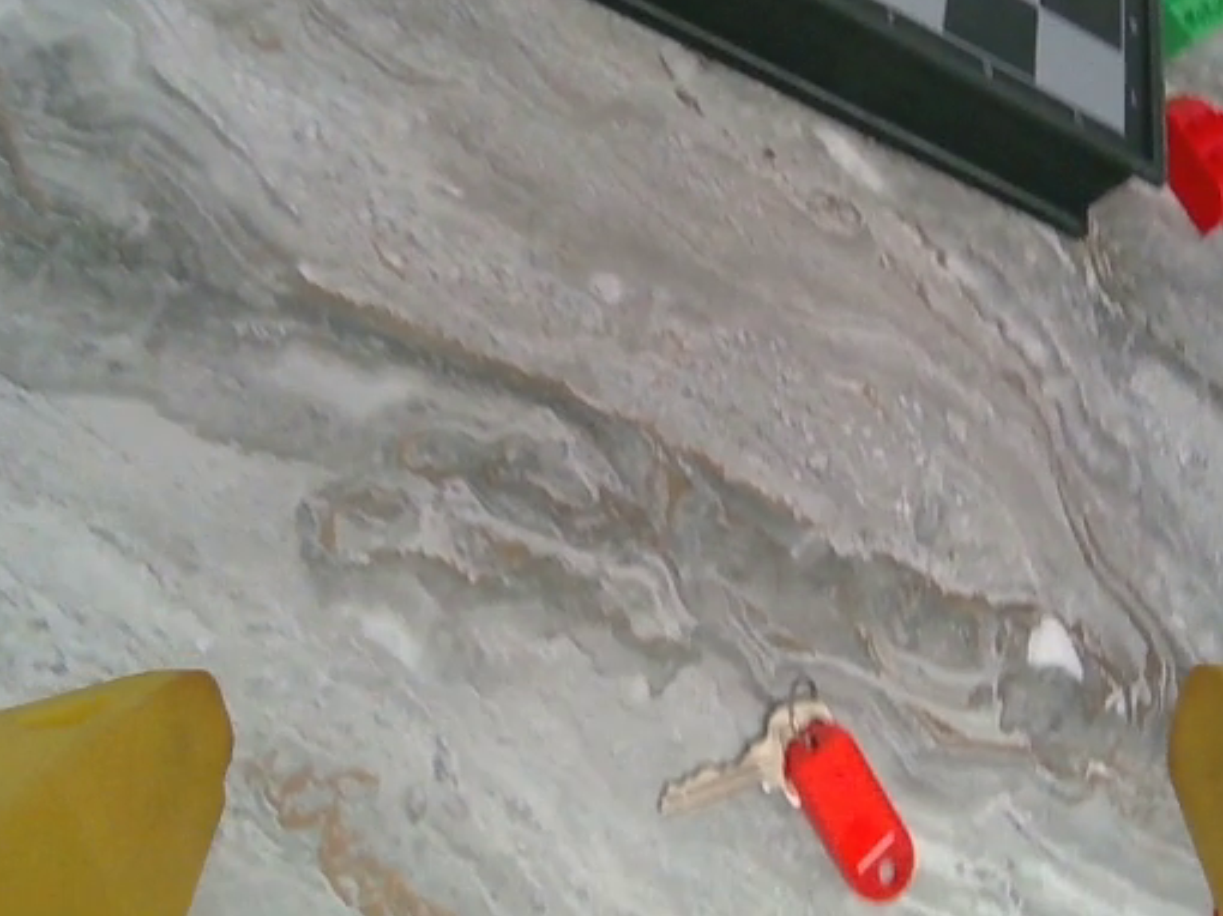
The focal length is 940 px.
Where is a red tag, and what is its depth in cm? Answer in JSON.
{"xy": [850, 811], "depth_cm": 24.5}
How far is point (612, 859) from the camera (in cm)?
22.4
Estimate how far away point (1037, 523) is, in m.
0.312
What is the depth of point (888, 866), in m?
0.246
